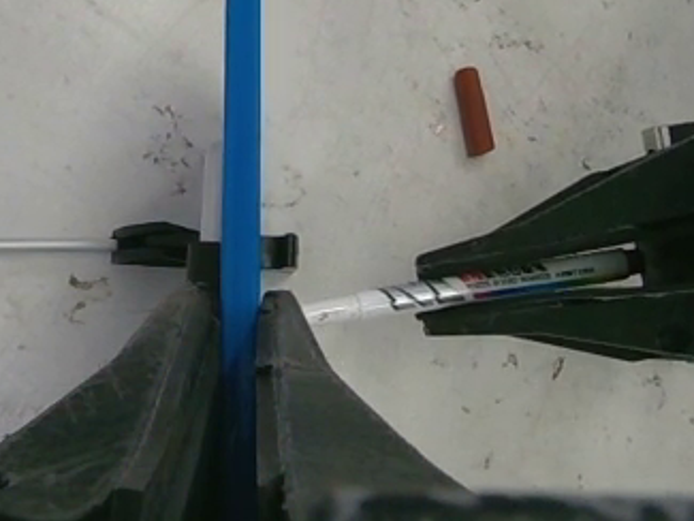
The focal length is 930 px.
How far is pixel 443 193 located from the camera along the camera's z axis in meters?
0.415

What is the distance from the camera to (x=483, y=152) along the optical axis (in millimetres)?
426

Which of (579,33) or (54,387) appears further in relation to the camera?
(579,33)

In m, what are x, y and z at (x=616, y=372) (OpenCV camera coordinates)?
(0.120, 0.050, 0.432)

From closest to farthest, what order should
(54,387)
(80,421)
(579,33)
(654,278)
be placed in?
1. (80,421)
2. (654,278)
3. (54,387)
4. (579,33)

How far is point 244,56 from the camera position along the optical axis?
13.9 centimetres

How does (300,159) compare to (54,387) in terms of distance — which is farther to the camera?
(300,159)

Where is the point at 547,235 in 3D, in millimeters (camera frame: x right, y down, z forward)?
(60, -8, 286)

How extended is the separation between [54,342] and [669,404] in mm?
278

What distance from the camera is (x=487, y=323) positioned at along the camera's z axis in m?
0.294

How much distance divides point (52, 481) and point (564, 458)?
1.183 ft

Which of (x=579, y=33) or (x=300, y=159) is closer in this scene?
(x=300, y=159)

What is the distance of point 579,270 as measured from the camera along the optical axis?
304 mm

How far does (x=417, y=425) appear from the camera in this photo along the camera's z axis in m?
0.381

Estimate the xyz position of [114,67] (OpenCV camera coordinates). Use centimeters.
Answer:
(-9.4, -7.8, 36.2)

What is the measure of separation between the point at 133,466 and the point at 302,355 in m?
0.034

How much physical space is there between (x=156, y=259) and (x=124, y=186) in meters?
0.034

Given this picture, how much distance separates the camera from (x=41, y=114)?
0.344 meters

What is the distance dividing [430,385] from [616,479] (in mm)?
97

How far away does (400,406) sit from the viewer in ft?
1.247

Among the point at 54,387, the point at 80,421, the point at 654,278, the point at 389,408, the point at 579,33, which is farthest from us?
the point at 579,33

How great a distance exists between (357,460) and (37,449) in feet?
0.093

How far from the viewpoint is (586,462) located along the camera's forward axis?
0.413 meters
